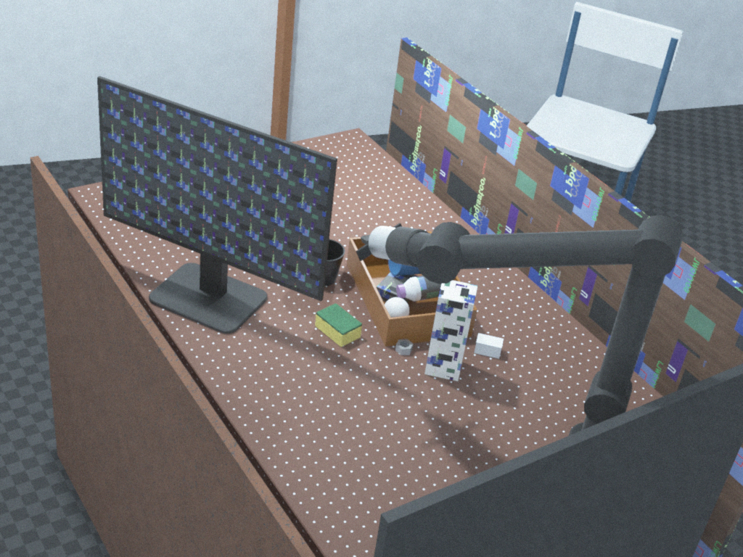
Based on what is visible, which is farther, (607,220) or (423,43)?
(423,43)

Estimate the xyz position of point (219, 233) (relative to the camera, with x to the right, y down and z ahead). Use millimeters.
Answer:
(-317, -93, 2260)

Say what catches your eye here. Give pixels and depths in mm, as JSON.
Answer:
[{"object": "nut", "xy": [406, 347], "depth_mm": 2293}, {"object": "box", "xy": [450, 329], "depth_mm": 2176}]

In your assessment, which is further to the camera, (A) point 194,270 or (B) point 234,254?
(A) point 194,270

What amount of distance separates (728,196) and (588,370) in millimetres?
2780

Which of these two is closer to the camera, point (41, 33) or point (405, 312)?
point (405, 312)

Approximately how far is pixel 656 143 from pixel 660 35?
1.113 meters

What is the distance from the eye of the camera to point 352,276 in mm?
2498

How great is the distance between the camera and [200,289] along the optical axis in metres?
2.386

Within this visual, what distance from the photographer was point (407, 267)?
2.432 meters

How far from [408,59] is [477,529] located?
5.229 ft

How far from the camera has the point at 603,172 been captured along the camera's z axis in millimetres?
4859

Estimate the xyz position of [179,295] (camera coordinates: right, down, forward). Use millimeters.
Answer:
(-418, 37, 2363)

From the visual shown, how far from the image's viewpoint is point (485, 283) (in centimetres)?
253.6

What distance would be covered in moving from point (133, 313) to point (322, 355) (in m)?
0.398

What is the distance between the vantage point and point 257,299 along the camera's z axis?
2382mm

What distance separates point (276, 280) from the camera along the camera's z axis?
225.5 centimetres

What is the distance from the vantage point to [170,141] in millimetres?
2189
